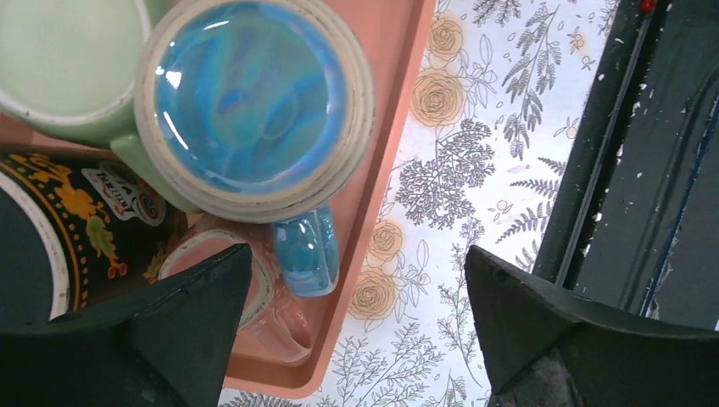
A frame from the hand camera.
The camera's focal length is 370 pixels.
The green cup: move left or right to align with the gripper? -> right
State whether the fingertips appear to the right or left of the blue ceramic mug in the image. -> right
